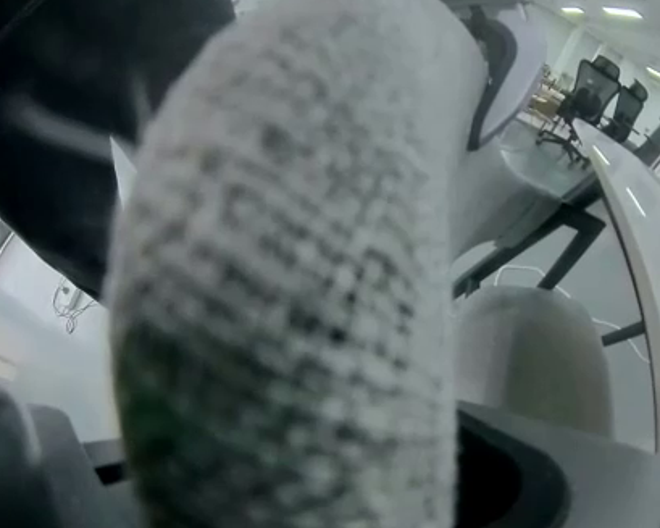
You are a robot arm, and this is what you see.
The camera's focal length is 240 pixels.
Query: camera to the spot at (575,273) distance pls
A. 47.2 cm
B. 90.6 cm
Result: B. 90.6 cm
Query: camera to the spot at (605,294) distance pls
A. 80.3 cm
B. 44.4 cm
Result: A. 80.3 cm
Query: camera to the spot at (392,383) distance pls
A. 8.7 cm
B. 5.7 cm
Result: A. 8.7 cm
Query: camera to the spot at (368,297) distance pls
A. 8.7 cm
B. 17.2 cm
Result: A. 8.7 cm
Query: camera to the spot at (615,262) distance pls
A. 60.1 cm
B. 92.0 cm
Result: B. 92.0 cm
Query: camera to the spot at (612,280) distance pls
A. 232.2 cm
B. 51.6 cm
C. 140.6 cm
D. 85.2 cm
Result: D. 85.2 cm
